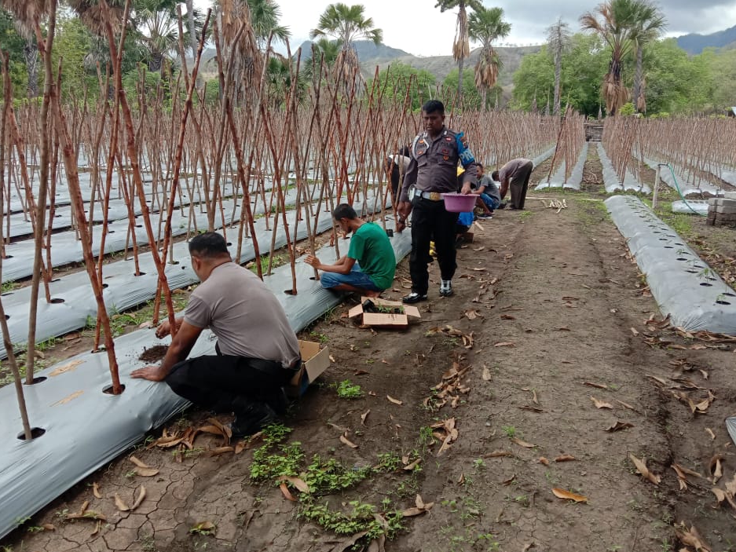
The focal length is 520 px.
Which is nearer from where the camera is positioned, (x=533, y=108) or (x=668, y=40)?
(x=533, y=108)

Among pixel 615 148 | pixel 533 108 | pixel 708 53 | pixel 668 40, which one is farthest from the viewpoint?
pixel 708 53

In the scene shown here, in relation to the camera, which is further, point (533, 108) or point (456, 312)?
point (533, 108)

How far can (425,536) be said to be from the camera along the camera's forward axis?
1709mm

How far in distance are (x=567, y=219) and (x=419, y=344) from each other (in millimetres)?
4860

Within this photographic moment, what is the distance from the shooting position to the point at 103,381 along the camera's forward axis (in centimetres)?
226

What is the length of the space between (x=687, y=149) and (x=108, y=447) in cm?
1446

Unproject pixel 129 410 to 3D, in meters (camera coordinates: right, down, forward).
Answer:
(-0.99, 0.56, 2.12)

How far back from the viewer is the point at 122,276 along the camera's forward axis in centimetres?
376

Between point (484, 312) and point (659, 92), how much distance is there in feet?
135

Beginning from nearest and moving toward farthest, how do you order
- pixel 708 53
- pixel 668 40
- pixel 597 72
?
pixel 597 72 < pixel 668 40 < pixel 708 53

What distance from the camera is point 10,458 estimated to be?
1.73 metres

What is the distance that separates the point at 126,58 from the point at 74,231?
19.0m

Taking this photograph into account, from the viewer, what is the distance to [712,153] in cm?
1292

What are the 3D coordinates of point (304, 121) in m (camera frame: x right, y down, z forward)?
(-1.54, -3.74, 12.38)

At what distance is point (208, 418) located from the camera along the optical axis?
7.75ft

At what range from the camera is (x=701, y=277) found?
3.95 meters

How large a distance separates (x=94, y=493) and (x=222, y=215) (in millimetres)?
2758

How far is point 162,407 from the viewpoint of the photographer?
2.25 meters

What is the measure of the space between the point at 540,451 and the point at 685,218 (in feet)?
21.7

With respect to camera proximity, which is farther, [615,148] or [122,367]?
[615,148]

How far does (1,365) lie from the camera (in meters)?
2.75

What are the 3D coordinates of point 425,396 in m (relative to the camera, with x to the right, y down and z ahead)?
(0.29, 0.61, 2.62)
